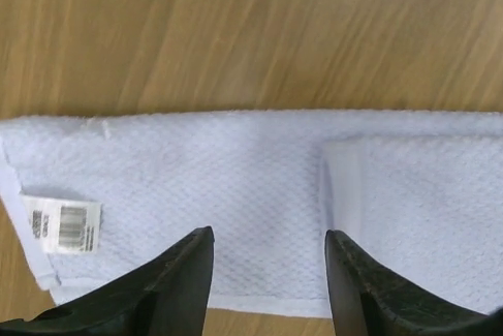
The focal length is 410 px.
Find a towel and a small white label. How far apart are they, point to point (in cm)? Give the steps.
Towel: pixel (250, 175), depth ~ 21.6 cm
Small white label: pixel (66, 224), depth ~ 22.7 cm
Gap in the image plane ~ 10.9 cm
Depth gap = 22.7 - 21.6 = 1.1 cm
Total distance = sqrt(gap in the image plane**2 + depth gap**2) = sqrt(10.9**2 + 1.1**2) = 11.0 cm
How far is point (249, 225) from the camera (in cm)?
22.7
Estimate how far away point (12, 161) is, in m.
0.216
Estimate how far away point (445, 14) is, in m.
0.181
